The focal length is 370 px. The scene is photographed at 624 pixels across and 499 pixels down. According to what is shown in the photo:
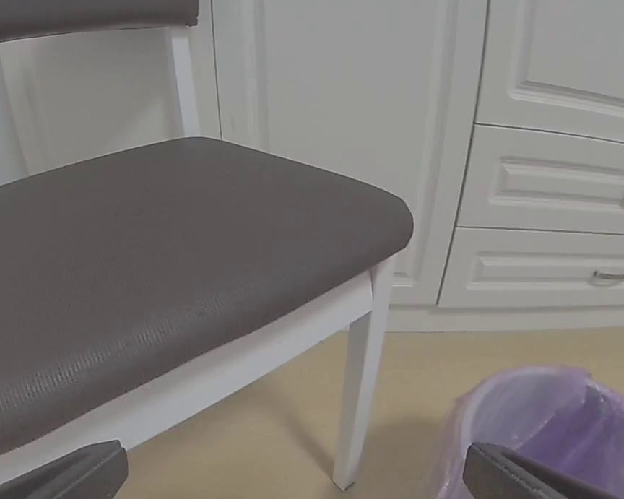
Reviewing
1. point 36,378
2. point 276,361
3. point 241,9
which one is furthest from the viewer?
point 241,9

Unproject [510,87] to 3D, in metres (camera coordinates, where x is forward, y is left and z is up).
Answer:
(0.523, -0.311, 0.253)

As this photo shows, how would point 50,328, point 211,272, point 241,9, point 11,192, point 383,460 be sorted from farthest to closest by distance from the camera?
point 383,460 > point 241,9 > point 11,192 > point 211,272 > point 50,328

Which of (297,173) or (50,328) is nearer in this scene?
(50,328)

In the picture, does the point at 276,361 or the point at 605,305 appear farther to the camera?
the point at 605,305

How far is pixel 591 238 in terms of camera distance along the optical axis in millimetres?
648

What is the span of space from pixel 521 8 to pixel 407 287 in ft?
1.703

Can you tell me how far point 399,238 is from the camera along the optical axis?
25.6cm

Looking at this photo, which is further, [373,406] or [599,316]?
[599,316]

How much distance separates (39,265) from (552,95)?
2.277ft

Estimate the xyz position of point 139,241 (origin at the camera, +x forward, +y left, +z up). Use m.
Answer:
(0.225, 0.109, 0.006)

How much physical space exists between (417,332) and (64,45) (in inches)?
33.91

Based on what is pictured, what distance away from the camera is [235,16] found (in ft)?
1.583

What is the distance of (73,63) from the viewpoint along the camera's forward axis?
0.501 metres

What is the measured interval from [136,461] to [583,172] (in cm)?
90.8

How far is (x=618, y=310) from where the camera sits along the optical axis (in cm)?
75.3

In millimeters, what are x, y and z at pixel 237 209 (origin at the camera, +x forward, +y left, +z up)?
(268, 54, 30)

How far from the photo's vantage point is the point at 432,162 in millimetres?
589

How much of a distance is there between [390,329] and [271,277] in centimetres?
64.5

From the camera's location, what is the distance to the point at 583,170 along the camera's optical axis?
0.579 m

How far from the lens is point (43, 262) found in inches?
7.89

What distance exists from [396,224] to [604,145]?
568 millimetres

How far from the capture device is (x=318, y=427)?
586 mm
